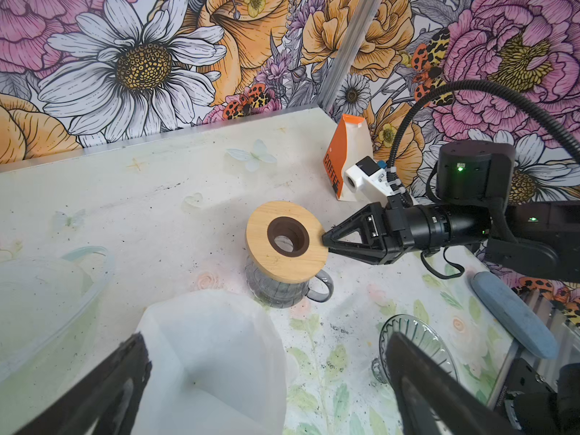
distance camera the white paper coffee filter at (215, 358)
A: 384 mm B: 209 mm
B
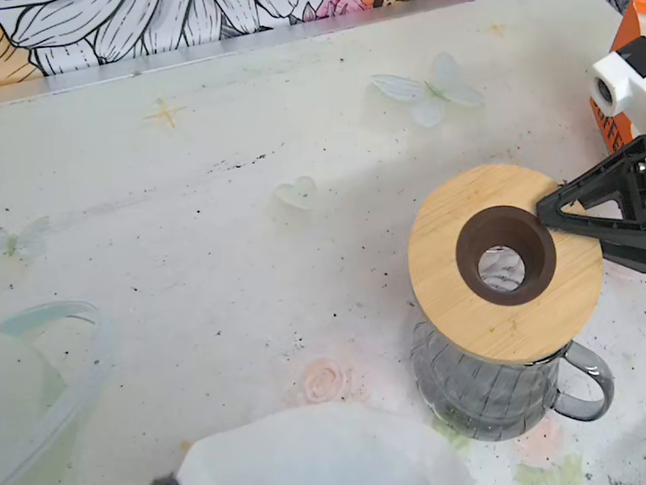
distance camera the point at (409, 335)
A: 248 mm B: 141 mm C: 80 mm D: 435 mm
D
